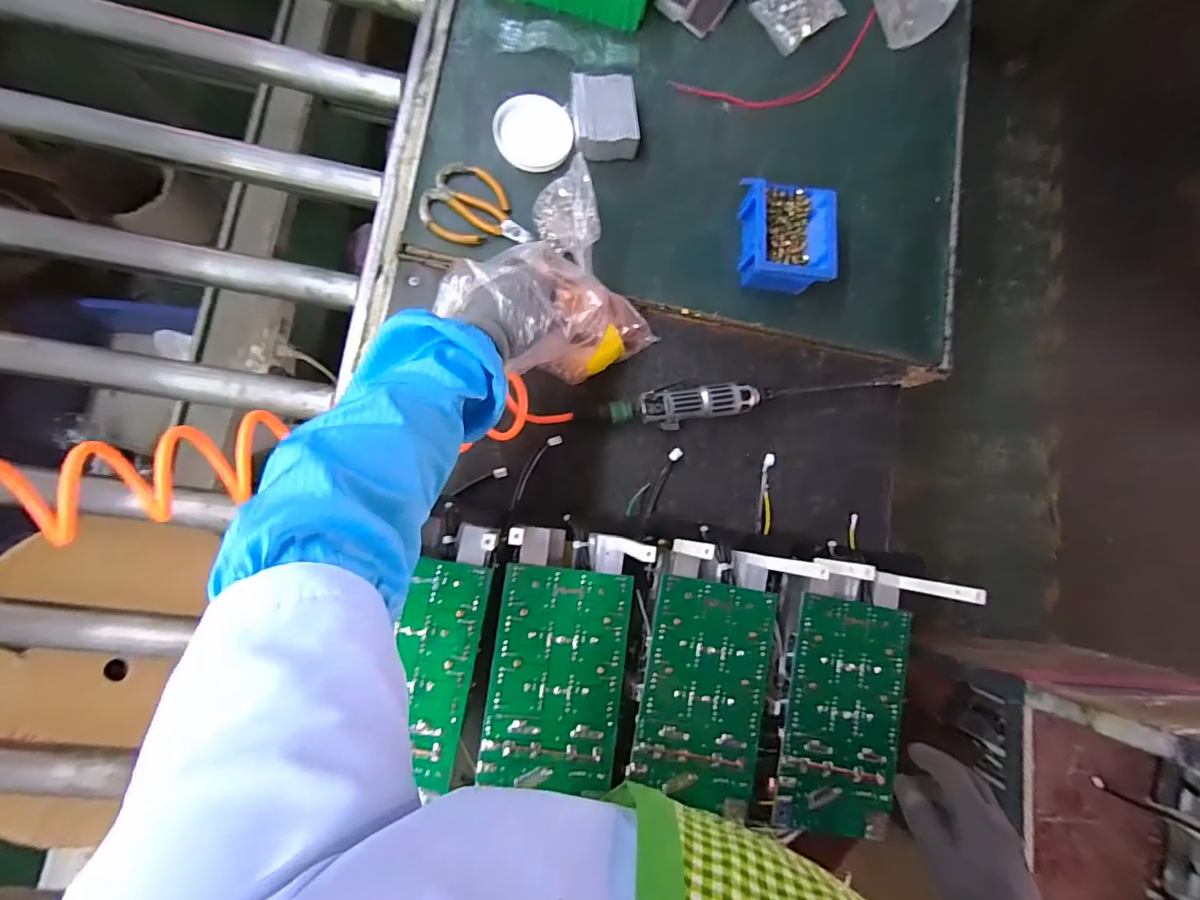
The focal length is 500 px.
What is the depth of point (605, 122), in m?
0.636
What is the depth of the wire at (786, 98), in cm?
73.5
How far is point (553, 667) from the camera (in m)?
0.469
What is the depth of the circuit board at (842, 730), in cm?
50.9
